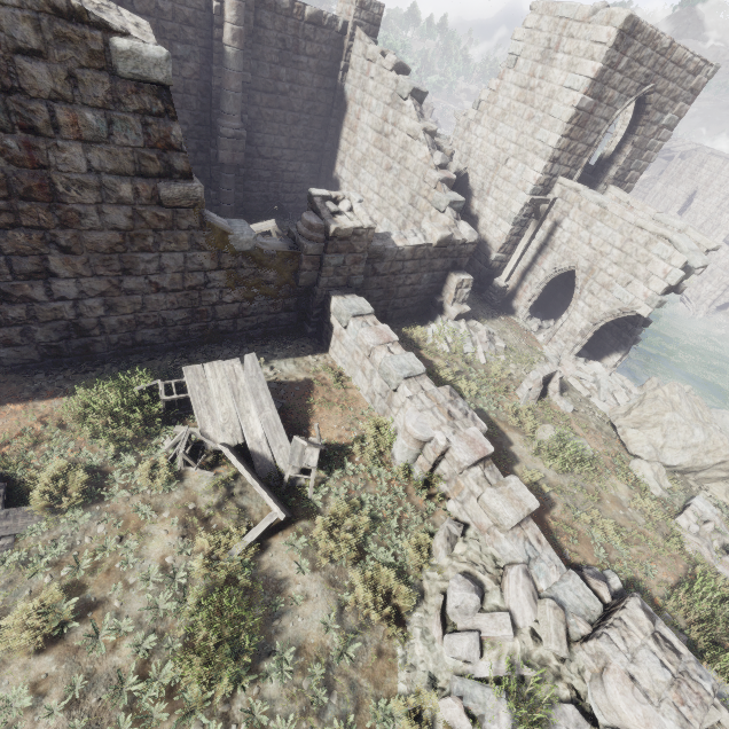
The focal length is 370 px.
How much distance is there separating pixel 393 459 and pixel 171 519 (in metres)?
4.23

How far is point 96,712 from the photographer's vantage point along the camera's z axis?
4197 mm

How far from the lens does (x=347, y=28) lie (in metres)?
14.2

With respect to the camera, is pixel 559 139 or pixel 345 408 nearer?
pixel 345 408

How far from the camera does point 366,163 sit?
1506 cm

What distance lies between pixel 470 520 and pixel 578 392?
26.2 ft

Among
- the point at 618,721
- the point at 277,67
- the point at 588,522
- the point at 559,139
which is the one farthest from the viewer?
the point at 277,67

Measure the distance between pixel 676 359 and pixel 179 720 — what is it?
32.1 metres

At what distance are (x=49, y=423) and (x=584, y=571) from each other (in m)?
10.2

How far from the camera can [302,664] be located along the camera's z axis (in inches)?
195

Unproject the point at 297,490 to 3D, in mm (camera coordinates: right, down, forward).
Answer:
(-1265, 2364, 6918)

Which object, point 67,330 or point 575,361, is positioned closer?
point 67,330

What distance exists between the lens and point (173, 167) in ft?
21.3

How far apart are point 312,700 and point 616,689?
3.88m

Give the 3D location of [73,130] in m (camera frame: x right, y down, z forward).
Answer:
(-4.37, -3.52, 5.52)

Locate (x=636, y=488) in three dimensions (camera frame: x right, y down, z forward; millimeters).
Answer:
(6847, 3126, 9207)

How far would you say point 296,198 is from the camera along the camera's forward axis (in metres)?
18.0

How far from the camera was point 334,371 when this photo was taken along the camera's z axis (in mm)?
9588

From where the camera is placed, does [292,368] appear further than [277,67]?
No

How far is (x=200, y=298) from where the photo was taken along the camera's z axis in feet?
27.9

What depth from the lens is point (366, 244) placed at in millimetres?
9515

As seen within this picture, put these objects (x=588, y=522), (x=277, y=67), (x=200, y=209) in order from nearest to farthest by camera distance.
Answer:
1. (x=200, y=209)
2. (x=588, y=522)
3. (x=277, y=67)

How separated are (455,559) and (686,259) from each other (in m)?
11.4
